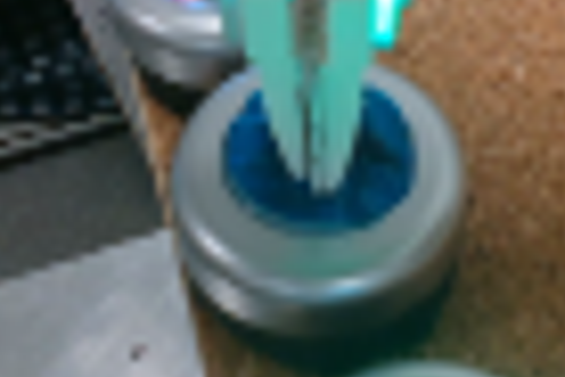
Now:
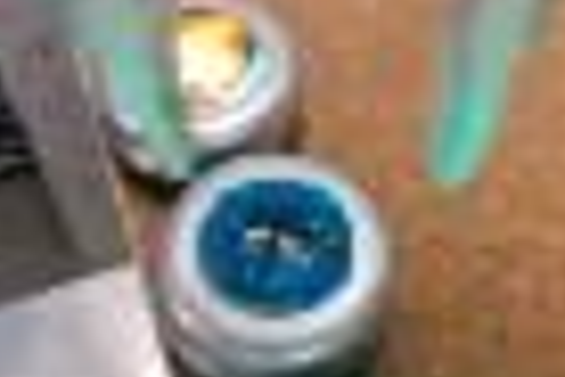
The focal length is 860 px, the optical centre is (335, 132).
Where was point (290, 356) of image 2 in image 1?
[327, 297]
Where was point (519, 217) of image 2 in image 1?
out of view
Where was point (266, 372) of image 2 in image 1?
[297, 317]
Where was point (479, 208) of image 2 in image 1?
out of view
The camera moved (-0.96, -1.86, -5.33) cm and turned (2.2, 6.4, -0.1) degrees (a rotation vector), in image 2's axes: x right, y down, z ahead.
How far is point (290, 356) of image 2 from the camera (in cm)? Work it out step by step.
In image 1: (327, 297)
Lens distortion: small
Without the rotation = (327, 297) rotated by (-2.2, -6.4, 0.1) degrees = (230, 333)
Disparity in x = 230 - 290 = -60 px
Pixels from centre = 230 - 335 = -105 px
Depth = (focal length * move right - pixels from centre * move ahead) / disparity = (860 * (-0.96) - (-105) * (-5.33)) / (-60) = (-825.6 - 559.65) / (-60) = -1385.25 / (-60) = 23.1 cm
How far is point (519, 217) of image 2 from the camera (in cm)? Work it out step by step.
In image 1: out of view, so can't triangulate
Depth by eye ~ 29.6 cm
